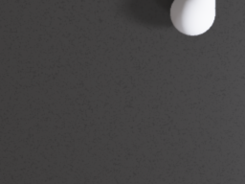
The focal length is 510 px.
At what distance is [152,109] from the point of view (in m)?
0.361

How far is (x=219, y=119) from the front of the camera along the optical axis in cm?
36.0

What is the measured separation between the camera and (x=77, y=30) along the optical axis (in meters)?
0.343

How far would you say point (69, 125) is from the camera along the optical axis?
0.372 m

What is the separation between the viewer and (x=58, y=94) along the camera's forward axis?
36.3 centimetres

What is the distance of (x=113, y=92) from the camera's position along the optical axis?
35.9 centimetres

